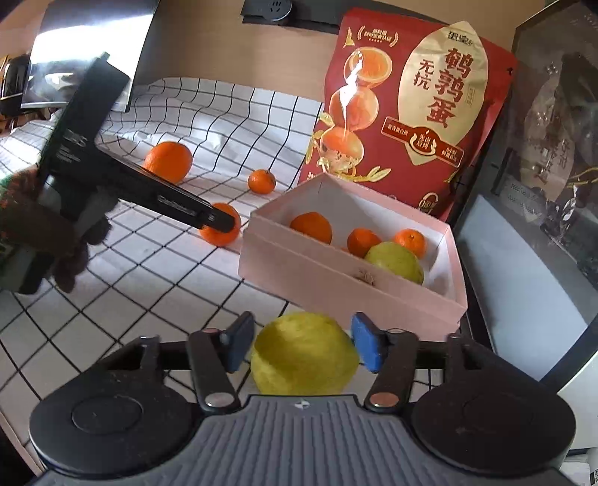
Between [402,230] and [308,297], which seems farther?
[402,230]

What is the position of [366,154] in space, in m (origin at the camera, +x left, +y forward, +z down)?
(-0.090, 0.372, -0.139)

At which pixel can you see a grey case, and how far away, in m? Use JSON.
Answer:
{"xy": [515, 269], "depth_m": 0.206}

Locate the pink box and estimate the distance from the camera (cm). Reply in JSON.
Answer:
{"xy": [336, 288], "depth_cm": 22.5}

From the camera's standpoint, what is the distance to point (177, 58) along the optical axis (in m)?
0.482

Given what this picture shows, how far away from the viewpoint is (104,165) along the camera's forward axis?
13.1 cm

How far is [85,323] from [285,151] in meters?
0.432

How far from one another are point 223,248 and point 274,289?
83 mm

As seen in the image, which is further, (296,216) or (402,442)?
(296,216)

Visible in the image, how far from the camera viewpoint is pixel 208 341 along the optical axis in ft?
0.281

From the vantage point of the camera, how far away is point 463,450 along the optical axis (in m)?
0.036

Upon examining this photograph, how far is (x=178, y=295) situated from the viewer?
0.726 ft

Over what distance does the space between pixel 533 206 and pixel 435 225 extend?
0.159m

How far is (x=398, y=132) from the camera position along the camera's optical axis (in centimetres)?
34.1

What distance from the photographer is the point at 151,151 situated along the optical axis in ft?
1.144

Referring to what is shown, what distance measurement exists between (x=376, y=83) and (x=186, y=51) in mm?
450

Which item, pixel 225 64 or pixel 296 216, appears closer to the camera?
pixel 296 216

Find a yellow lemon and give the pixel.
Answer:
(304, 354)

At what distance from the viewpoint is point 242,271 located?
0.849ft

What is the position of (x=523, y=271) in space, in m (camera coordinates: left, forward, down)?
(-0.198, 0.192, 0.017)
